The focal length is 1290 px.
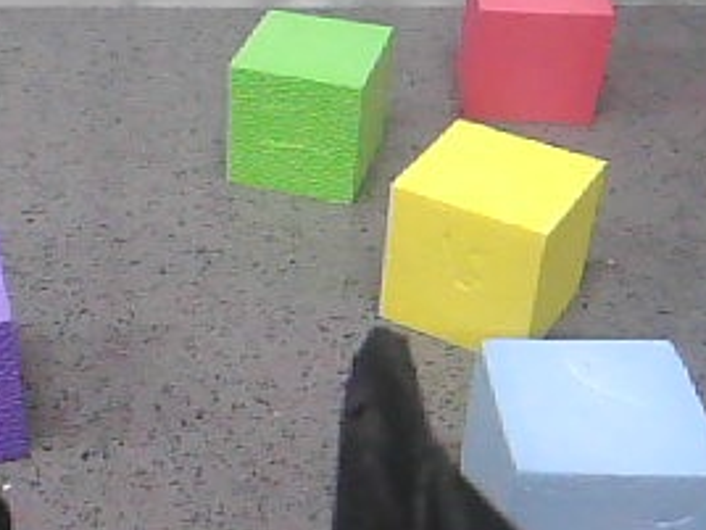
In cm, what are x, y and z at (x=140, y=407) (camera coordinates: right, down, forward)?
(-7.6, 5.1, 46.2)

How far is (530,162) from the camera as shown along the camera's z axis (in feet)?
1.632

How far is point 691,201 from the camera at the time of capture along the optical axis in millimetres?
599

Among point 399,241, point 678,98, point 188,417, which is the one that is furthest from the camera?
point 678,98

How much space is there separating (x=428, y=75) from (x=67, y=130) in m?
0.193

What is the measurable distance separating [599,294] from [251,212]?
15.0cm

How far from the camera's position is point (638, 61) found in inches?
27.88

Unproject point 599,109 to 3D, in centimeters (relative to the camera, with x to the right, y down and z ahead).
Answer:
(12.2, -7.8, 66.4)

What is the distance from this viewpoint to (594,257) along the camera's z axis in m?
0.558

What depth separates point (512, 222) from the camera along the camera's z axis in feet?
1.522

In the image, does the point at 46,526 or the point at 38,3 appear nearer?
the point at 46,526

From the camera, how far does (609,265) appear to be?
21.85 inches

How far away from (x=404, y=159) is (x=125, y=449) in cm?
22.9

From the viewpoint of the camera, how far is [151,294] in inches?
20.33

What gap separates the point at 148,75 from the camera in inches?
26.30

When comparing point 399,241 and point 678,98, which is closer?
point 399,241

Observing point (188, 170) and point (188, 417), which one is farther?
point (188, 170)

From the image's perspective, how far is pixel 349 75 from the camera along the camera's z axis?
21.73 inches

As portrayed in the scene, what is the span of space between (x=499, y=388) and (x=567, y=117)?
0.914 ft

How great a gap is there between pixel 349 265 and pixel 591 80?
0.170 m

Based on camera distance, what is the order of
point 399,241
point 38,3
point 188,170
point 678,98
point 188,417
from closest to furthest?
point 188,417, point 399,241, point 188,170, point 678,98, point 38,3

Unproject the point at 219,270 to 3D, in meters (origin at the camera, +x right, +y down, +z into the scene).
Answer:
(-0.055, 0.002, 0.533)

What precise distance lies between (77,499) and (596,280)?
236mm
